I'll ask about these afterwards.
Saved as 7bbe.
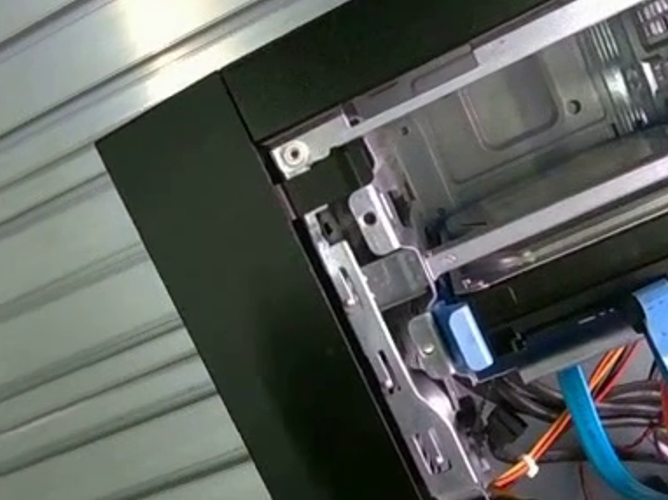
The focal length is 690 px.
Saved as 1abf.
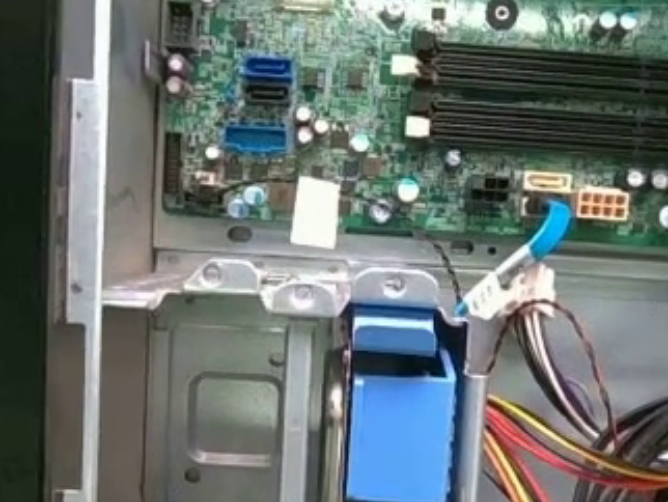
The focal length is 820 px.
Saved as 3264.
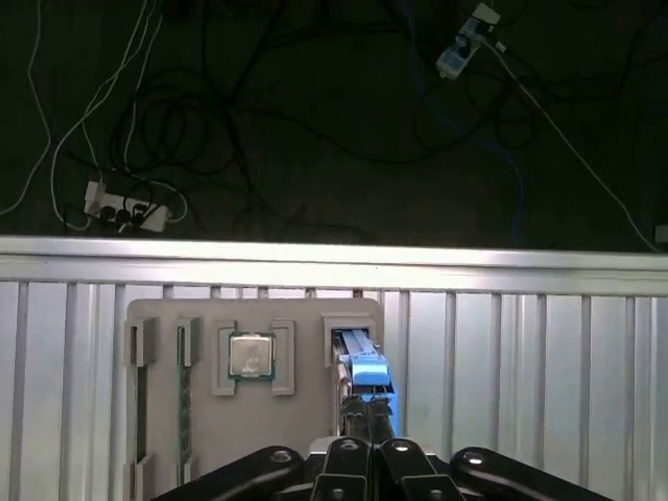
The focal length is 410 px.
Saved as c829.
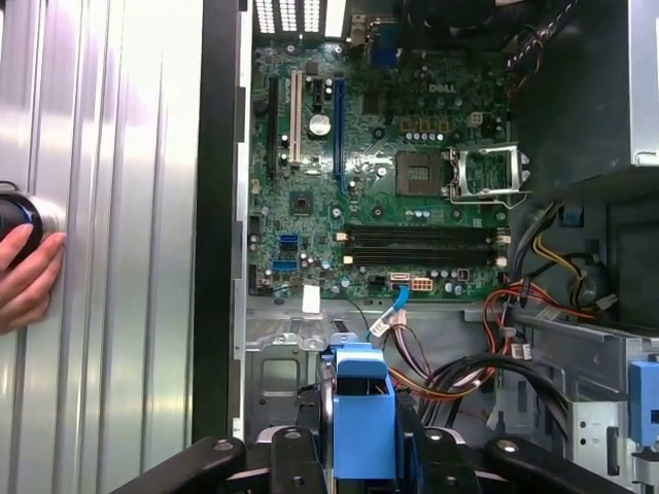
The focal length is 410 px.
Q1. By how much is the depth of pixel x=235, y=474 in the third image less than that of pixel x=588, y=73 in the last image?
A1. 7.3 inches

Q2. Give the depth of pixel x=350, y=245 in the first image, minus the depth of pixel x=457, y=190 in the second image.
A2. -5.2 inches

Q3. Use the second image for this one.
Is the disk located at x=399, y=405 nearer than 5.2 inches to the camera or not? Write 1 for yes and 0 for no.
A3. 0

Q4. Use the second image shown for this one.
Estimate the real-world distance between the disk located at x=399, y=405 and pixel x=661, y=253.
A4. 7.6 inches

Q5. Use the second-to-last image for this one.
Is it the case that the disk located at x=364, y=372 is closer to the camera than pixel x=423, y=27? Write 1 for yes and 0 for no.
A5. 1

